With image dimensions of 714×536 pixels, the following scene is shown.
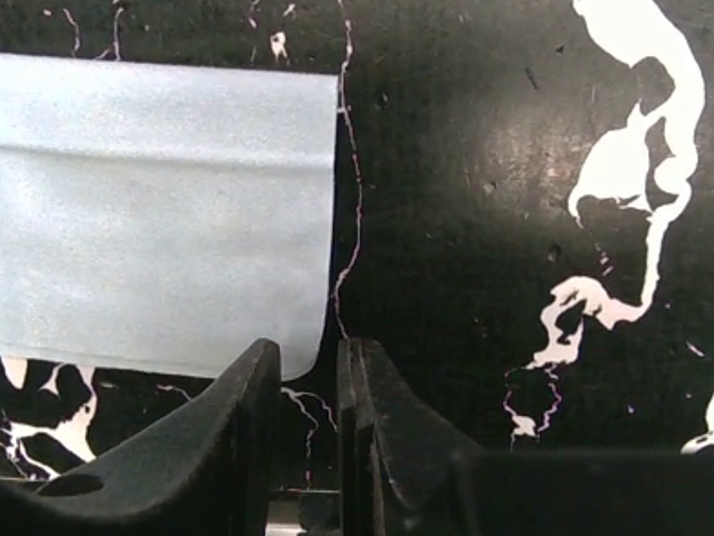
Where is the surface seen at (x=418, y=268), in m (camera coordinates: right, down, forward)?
(0.013, 0.000, 0.150)

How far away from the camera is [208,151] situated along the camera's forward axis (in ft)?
0.47

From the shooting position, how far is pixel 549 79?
0.441 feet

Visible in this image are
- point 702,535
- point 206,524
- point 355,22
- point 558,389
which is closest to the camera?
point 702,535

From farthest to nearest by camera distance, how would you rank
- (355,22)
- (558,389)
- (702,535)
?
1. (558,389)
2. (355,22)
3. (702,535)

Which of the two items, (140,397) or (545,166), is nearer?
(545,166)

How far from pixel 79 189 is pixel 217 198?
1.15 inches

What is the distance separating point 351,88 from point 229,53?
0.080ft

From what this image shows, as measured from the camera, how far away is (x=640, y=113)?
5.32 inches

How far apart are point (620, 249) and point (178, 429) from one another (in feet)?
0.31

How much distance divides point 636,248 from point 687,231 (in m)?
0.01

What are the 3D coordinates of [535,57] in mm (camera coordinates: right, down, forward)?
(33, -39, 133)

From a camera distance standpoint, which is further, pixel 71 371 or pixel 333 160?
pixel 71 371

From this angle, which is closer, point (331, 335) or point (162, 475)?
point (162, 475)

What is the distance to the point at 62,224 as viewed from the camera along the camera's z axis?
15.0 cm

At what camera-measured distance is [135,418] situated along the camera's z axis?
16.9cm

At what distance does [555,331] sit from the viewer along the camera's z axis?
15.2 cm

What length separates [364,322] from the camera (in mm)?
155

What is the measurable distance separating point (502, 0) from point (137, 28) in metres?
0.07

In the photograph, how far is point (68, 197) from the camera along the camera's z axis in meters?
0.15

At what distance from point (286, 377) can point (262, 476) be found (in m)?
0.04

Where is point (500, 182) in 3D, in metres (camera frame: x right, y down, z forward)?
(0.028, -0.017, 0.142)

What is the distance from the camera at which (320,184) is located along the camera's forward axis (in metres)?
0.14
